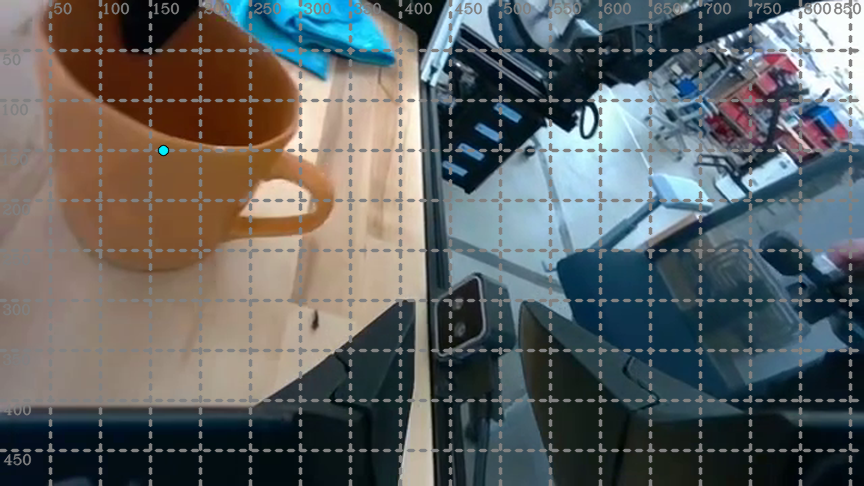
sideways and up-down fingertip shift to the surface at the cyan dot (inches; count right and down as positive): [-3.7, -1.5]
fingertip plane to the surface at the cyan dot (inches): 1.6
